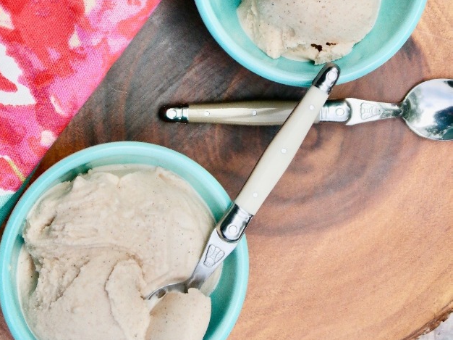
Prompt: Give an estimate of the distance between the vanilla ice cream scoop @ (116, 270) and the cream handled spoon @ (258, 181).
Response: Around 0.081 meters.

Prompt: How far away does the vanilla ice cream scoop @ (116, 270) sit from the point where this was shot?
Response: Around 0.523 meters.

